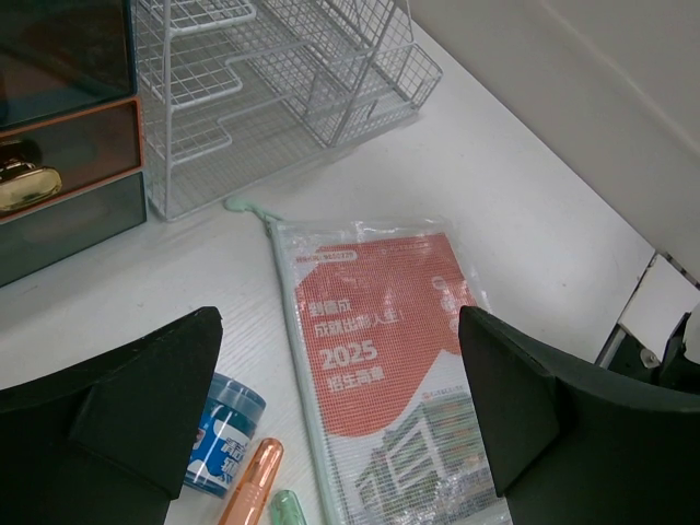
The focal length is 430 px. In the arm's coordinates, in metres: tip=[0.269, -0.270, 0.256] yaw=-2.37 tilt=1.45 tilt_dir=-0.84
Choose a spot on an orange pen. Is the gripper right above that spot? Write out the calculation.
Orange pen: at (244, 509)
Spot straight below the gripper: (255, 427)
Error right in the image ≈ 0.004 m
Error up in the image ≈ -0.051 m
Image right, in the arm's axes = (cos(yaw), sin(yaw)) = (cos(-2.37), sin(-2.37)) = (-0.717, -0.697)
Image up, in the arm's axes = (-sin(yaw), cos(yaw)) = (0.697, -0.717)
Move = error right * image right + error up * image up = 0.004 * (-0.717, -0.697) + (-0.051) * (0.697, -0.717) = (-0.038, 0.034) m
Goal = tip + move = (0.269, -0.270) + (-0.038, 0.034) = (0.231, -0.236) m
Length of the move = sqrt((-0.038)^2 + 0.034^2) = 0.051 m
Lined up (within 0.02 m)? 0.051 >= 0.02, so no
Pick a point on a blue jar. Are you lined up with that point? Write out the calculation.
Blue jar: at (234, 407)
Spot straight below the gripper: (255, 427)
Error right in the image ≈ -0.017 m
Error up in the image ≈ 0.011 m
Image right, in the arm's axes = (cos(yaw), sin(yaw)) = (cos(-2.37), sin(-2.37)) = (-0.717, -0.697)
Image up, in the arm's axes = (-sin(yaw), cos(yaw)) = (0.697, -0.717)
Move = error right * image right + error up * image up = -0.017 * (-0.717, -0.697) + 0.011 * (0.697, -0.717) = (0.020, 0.004) m
Goal = tip + move = (0.269, -0.270) + (0.020, 0.004) = (0.289, -0.266) m
Length of the move = sqrt(0.020^2 + 0.004^2) = 0.02040 m
Lined up (within 0.02 m)? 0.02040 >= 0.02, so no
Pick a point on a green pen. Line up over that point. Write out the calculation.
Green pen: at (286, 505)
Spot straight below the gripper: (255, 427)
Error right in the image ≈ 0.035 m
Error up in the image ≈ -0.048 m
Image right, in the arm's axes = (cos(yaw), sin(yaw)) = (cos(-2.37), sin(-2.37)) = (-0.717, -0.697)
Image up, in the arm's axes = (-sin(yaw), cos(yaw)) = (0.697, -0.717)
Move = error right * image right + error up * image up = 0.035 * (-0.717, -0.697) + (-0.048) * (0.697, -0.717) = (-0.059, 0.010) m
Goal = tip + move = (0.269, -0.270) + (-0.059, 0.010) = (0.210, -0.260) m
Length of the move = sqrt((-0.059)^2 + 0.010^2) = 0.060 m
Already lined up (within 0.02 m)? 0.060 >= 0.02, so no
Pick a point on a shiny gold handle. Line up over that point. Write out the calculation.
Shiny gold handle: at (27, 185)
Spot straight below the gripper: (255, 427)
Error right in the image ≈ -0.164 m
Error up in the image ≈ 0.114 m
Image right, in the arm's axes = (cos(yaw), sin(yaw)) = (cos(-2.37), sin(-2.37)) = (-0.717, -0.697)
Image up, in the arm's axes = (-sin(yaw), cos(yaw)) = (0.697, -0.717)
Move = error right * image right + error up * image up = -0.164 * (-0.717, -0.697) + 0.114 * (0.697, -0.717) = (0.197, 0.033) m
Goal = tip + move = (0.269, -0.270) + (0.197, 0.033) = (0.466, -0.237) m
Length of the move = sqrt(0.197^2 + 0.033^2) = 0.200 m
Already lined up (within 0.02 m)? 0.200 >= 0.02, so no
